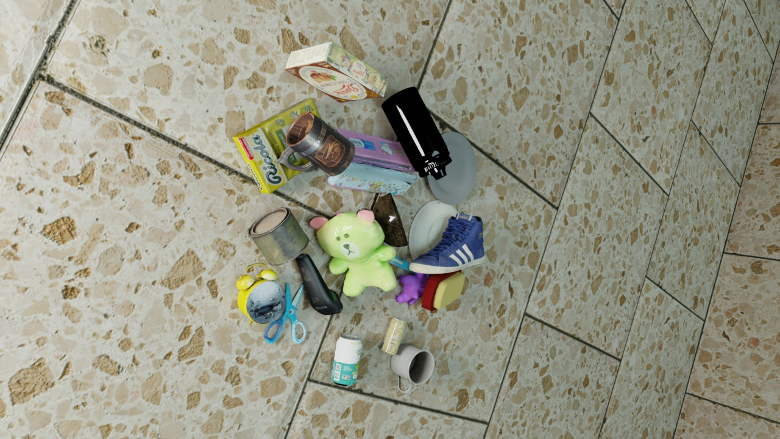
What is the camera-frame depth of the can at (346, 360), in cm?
121.1
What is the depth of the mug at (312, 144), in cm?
104.9
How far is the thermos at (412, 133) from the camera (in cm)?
120.4
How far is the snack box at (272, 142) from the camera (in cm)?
107.1
